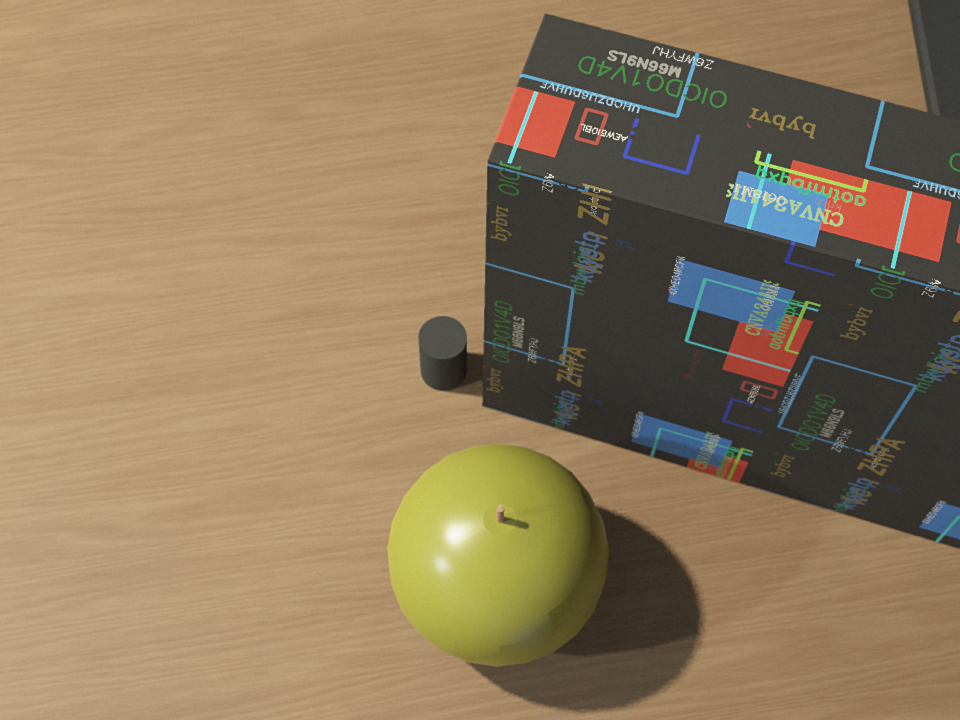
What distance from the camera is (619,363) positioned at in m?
0.498

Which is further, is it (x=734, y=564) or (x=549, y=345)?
(x=734, y=564)

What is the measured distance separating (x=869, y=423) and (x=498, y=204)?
0.150m

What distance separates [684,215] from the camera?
0.407 meters

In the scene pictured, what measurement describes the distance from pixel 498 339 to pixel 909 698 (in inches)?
7.81

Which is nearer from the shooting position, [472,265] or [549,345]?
[549,345]

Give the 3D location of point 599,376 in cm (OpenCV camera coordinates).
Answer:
(4.3, 0.6, 51.2)

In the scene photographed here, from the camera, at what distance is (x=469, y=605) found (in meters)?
0.468

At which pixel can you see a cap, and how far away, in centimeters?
[443, 353], 54.6 centimeters

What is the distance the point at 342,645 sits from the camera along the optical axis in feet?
1.721

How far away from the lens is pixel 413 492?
1.618ft

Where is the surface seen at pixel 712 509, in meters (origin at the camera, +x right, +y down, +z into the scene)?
(0.090, 0.058, 0.549)

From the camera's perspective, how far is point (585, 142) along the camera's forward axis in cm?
41.7

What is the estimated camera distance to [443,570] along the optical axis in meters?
0.470

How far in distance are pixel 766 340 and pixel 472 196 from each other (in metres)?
0.196

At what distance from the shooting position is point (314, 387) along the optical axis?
1.875 ft

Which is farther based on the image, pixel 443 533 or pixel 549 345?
pixel 549 345

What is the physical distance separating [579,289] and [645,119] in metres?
0.066
